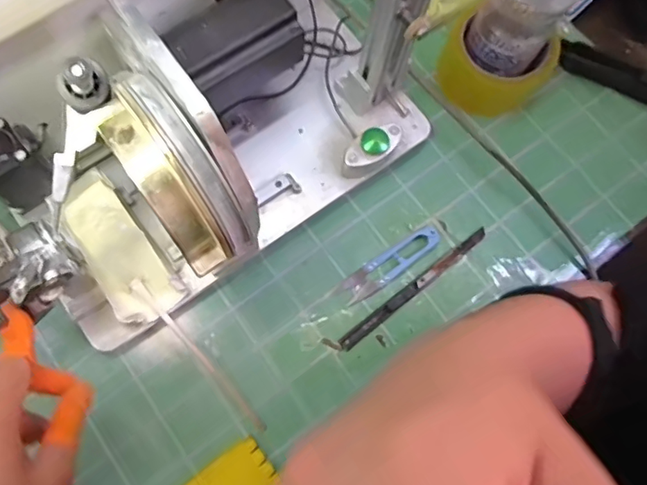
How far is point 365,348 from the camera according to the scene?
0.436m

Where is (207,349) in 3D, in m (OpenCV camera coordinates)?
(-0.096, 0.089, 0.421)

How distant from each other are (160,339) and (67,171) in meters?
0.188

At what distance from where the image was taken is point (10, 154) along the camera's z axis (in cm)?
34.6

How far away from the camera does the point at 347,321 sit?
1.446 ft

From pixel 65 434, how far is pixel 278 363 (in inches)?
6.78

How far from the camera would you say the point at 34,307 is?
0.331 metres

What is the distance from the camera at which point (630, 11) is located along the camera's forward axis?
1.820 ft

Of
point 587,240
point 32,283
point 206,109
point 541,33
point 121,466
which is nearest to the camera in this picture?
point 206,109

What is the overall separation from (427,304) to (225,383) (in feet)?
0.602

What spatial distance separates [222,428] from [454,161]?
1.023 feet

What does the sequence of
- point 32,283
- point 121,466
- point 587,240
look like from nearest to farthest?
1. point 32,283
2. point 121,466
3. point 587,240

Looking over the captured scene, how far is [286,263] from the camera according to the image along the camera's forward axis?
0.454 metres

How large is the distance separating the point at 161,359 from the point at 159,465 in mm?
82

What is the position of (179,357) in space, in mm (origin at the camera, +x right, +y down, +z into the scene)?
(-120, 96, 421)

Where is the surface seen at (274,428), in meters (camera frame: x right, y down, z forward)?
(-0.039, 0.149, 0.408)

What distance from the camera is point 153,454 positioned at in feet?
1.311

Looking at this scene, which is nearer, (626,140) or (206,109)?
(206,109)

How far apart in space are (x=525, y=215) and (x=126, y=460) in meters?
0.401

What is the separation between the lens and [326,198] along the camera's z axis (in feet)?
1.491

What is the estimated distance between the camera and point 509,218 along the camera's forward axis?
0.478 metres

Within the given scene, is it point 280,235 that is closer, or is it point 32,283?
point 32,283

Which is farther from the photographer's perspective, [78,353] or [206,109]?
[78,353]
